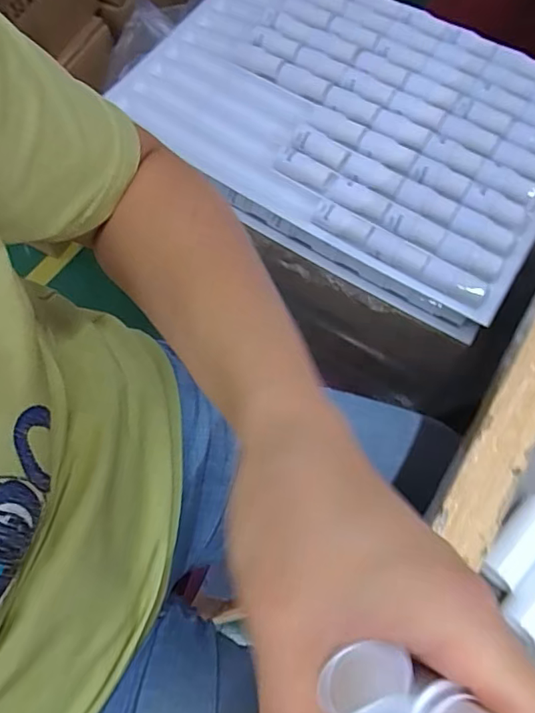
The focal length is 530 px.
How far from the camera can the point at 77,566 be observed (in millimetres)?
295

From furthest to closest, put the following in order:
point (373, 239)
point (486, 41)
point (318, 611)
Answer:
point (486, 41), point (373, 239), point (318, 611)

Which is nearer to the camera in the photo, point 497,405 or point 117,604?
point 497,405

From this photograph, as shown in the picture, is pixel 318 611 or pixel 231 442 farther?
pixel 231 442

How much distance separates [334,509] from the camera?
156 millimetres

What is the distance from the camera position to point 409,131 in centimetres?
50.8

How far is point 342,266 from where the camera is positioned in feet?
1.774

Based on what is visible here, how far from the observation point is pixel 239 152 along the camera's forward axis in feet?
1.740

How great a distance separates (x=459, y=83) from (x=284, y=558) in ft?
1.764

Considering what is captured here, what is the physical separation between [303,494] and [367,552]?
0.077ft

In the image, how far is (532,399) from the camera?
283 millimetres

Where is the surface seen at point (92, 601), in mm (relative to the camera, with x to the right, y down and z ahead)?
(-95, 133, 299)

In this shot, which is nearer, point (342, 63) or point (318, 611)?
point (318, 611)

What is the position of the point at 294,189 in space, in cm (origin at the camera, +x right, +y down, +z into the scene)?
(2.7, -16.6, 51.5)

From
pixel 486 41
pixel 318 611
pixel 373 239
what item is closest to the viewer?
pixel 318 611

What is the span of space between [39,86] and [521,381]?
0.279m

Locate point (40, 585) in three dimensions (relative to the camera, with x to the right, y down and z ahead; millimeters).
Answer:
(-116, 116, 281)

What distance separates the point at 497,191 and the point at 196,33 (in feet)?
1.227

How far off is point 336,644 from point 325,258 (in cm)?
43.5

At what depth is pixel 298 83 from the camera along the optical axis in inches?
21.11

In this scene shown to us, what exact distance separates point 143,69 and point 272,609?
0.583 metres

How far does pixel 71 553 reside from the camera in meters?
0.294

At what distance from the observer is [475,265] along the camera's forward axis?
18.50 inches
